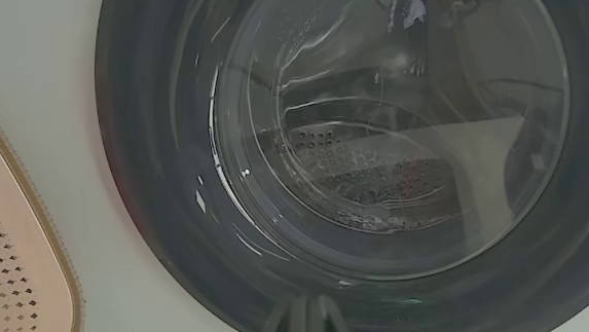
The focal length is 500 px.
[INFO] range to the basket at pixel 39,293: 46.3 centimeters
[INFO] the spot at pixel 467,317 distance from viewpoint: 45.0 centimeters
[INFO] estimated depth of the spot at pixel 513,301: 43.8 centimeters
[INFO] the spot at pixel 71,299 ↔ the basket at pixel 39,293 distance: 3.0 centimeters
[INFO] the spot at pixel 27,213 depth estimate: 46.4 centimeters
